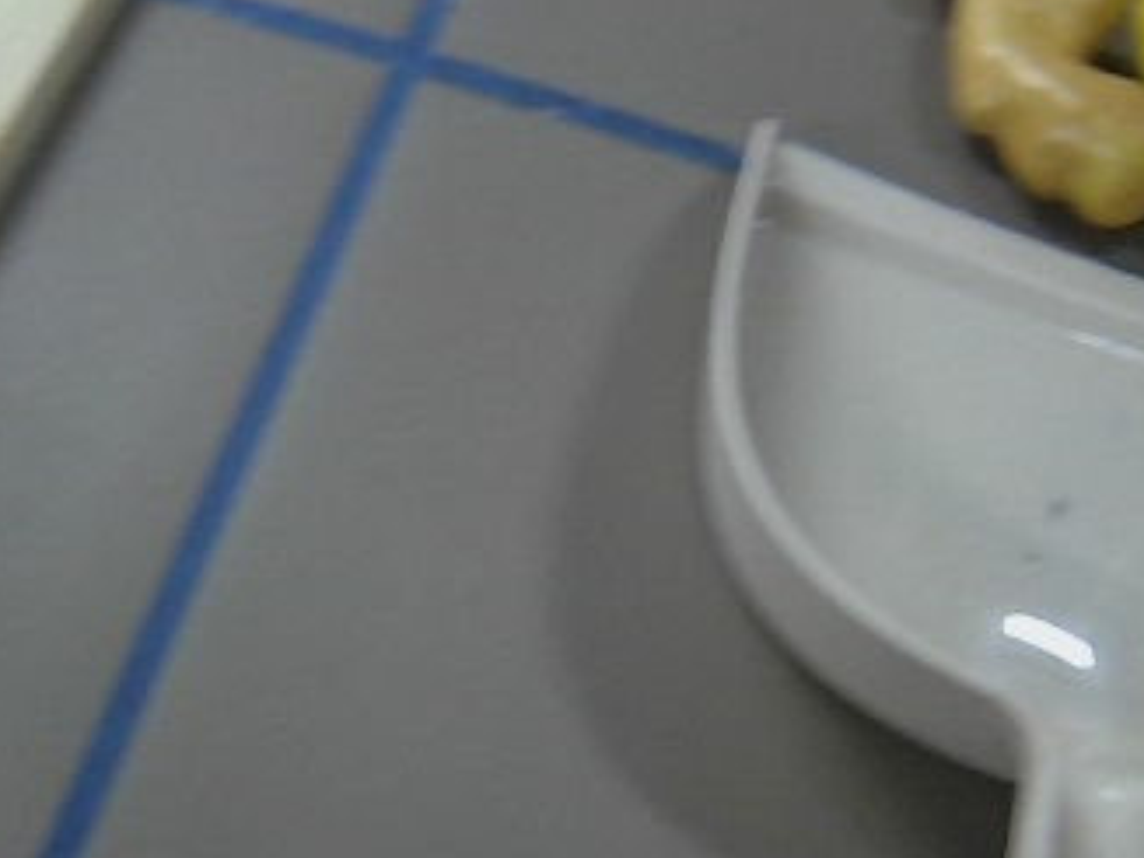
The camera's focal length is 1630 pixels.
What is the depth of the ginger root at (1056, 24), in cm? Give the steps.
Real size ~ 5.6 cm
Edge pixels: (949, 63), (1124, 0)
Size in the image = sqrt((1124 - 949)**2 + (63 - 0)**2) = 186 px
Depth = focal length * real size / size in the image = 1630 * 5.6 / 186 = 49.1 cm
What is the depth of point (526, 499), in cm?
42.3
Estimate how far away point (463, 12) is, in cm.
47.8
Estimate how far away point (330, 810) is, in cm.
38.9
